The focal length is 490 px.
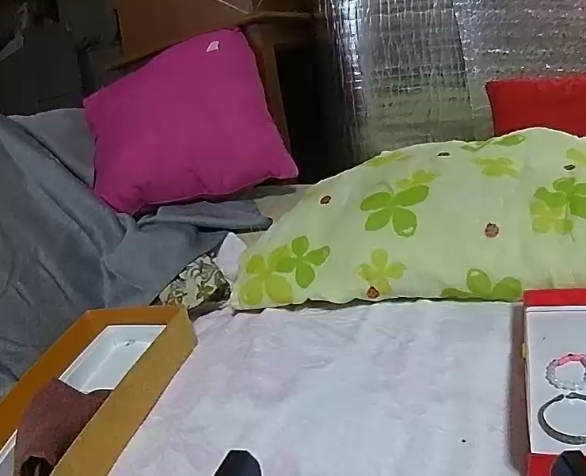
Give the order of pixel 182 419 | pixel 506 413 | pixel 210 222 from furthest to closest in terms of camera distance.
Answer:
pixel 210 222 > pixel 182 419 > pixel 506 413

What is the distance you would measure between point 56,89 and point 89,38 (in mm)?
578

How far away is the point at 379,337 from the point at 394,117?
75.7cm

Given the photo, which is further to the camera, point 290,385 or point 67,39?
point 67,39

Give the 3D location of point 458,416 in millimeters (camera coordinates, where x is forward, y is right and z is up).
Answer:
(409, 152, -165)

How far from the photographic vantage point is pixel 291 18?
1.081 m

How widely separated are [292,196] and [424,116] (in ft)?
1.470

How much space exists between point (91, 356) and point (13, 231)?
10.37 inches

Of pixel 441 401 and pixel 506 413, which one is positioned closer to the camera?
pixel 506 413

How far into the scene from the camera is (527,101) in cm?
96.5

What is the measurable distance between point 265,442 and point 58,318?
42.8 cm

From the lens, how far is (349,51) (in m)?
1.145

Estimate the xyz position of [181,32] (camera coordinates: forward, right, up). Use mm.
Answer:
(1058, -278, 485)

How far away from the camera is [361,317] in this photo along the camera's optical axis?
2.024ft

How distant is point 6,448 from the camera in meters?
0.489

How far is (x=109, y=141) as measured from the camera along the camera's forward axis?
0.949 metres

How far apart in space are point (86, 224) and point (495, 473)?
0.739 m

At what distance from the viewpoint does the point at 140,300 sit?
735 millimetres

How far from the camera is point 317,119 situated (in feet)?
4.122

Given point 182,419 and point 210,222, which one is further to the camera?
point 210,222

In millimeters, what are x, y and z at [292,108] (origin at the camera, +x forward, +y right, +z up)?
(1128, -10, 305)

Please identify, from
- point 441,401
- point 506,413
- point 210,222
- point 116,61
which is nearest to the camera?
point 506,413

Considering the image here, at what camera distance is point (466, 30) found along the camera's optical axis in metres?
1.012
